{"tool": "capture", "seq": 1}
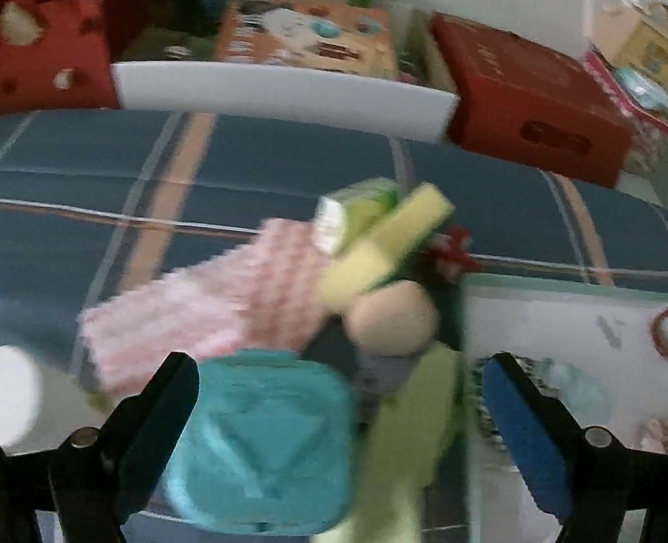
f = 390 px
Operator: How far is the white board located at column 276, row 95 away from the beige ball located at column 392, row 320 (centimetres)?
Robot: approx. 30.6 centimeters
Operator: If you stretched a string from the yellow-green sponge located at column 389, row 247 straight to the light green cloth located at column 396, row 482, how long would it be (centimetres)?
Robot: approx. 13.2 centimeters
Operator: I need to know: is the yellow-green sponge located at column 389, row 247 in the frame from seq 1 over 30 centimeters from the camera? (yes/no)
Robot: no
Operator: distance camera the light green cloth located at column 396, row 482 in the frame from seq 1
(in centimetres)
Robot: approx. 18.8 centimeters
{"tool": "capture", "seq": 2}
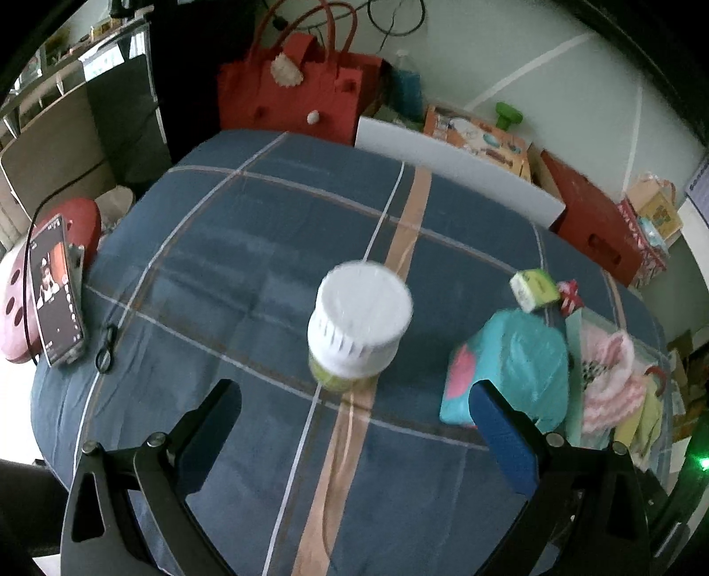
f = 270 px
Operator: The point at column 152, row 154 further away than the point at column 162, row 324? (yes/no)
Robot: yes
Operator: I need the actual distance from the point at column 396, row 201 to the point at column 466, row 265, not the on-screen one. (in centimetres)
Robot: approx. 11.7 centimeters
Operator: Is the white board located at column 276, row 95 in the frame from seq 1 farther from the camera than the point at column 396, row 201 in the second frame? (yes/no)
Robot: yes
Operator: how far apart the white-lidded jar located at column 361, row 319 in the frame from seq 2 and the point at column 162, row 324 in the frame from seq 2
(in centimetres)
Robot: approx. 19.0 centimeters
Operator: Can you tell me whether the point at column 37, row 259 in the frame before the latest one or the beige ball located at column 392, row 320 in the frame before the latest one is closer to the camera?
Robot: the beige ball located at column 392, row 320 in the frame before the latest one
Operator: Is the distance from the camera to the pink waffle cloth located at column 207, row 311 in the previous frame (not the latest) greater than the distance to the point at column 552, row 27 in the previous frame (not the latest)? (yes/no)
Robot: no
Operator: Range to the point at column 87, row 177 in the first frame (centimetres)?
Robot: approx. 30.4 centimeters
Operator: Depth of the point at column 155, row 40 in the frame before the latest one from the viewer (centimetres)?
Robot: approx. 39.9 centimeters
